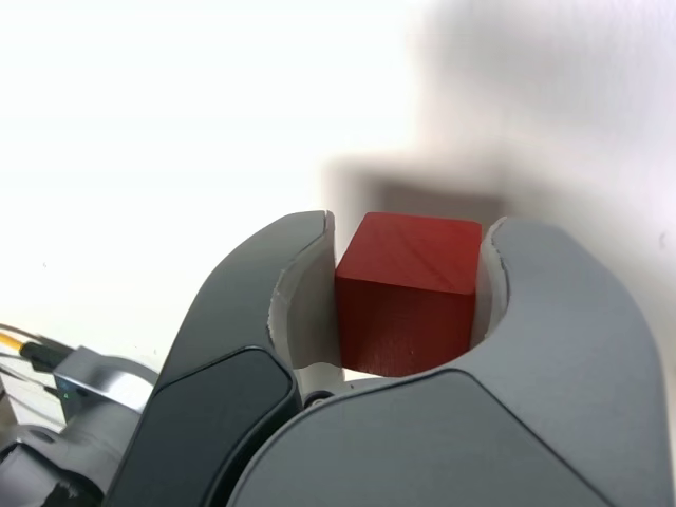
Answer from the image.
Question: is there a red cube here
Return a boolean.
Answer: true

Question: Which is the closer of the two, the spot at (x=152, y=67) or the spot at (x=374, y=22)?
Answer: spot at (x=374, y=22)

